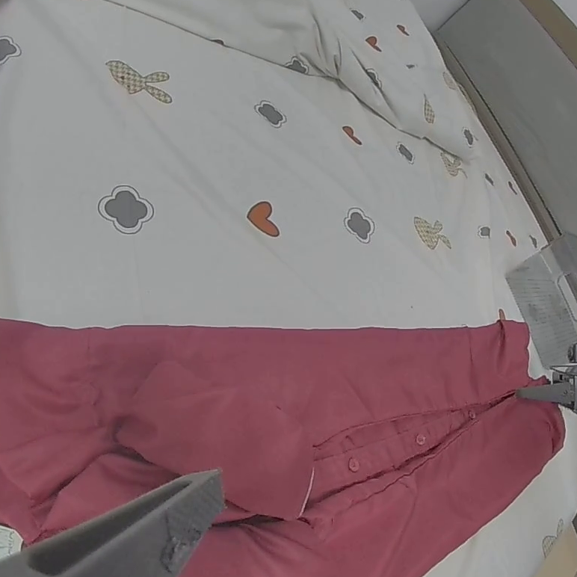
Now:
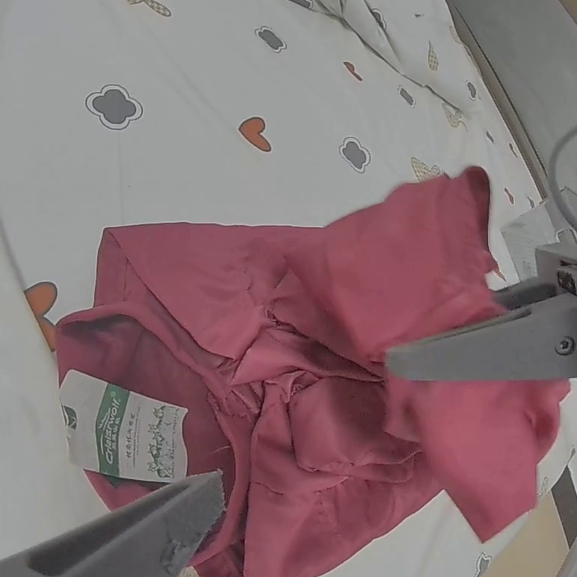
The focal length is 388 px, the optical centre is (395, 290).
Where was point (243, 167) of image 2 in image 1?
[255, 258]
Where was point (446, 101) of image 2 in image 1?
[444, 149]
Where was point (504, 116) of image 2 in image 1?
[502, 154]
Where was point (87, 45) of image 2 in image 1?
[93, 146]
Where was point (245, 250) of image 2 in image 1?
[264, 346]
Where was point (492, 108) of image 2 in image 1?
[490, 149]
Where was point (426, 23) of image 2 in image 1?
[420, 73]
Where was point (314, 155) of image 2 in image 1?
[320, 232]
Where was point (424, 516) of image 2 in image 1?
[445, 573]
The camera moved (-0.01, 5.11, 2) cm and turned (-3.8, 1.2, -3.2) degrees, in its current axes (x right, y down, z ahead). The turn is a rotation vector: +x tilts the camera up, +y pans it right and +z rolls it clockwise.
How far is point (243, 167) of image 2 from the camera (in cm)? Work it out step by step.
Match in image 1: (255, 258)
Lens distortion: too large to triangulate
Depth by eye ≈ 34.2 cm
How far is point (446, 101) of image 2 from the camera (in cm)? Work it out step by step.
Match in image 1: (444, 149)
Lens distortion: too large to triangulate
Depth by eye ≈ 77.8 cm
